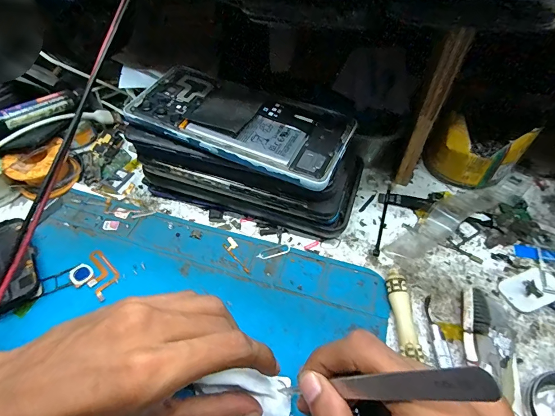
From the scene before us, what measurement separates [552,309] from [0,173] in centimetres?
43.5

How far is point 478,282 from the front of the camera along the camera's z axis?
0.824 ft

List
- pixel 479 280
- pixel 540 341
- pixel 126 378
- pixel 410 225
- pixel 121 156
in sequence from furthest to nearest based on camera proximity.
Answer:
1. pixel 121 156
2. pixel 410 225
3. pixel 479 280
4. pixel 540 341
5. pixel 126 378

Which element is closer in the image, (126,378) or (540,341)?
(126,378)

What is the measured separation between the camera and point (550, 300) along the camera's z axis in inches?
9.43

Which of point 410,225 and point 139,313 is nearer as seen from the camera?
point 139,313

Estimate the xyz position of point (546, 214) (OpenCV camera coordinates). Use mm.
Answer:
(211, 6, 288)

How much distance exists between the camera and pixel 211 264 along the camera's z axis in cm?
25.6

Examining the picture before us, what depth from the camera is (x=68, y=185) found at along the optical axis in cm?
30.3

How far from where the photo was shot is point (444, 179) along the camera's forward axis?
12.20 inches

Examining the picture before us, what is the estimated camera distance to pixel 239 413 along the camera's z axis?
18.1 cm

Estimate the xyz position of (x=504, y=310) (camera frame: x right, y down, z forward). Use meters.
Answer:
(0.148, 0.068, 0.236)

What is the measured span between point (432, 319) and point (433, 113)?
14.0cm

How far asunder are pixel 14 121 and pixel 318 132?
261 millimetres

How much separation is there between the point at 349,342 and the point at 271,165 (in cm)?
11.5

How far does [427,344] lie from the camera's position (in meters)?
0.223

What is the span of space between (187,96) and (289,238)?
135 millimetres

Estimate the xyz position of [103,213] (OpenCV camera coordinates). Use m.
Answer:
(-0.151, 0.004, 0.286)

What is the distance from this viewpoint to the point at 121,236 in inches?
10.74

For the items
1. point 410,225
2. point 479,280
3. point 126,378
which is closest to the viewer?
point 126,378

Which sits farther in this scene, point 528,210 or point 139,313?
point 528,210

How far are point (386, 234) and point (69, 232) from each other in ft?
0.844

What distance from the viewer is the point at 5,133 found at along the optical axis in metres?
0.280
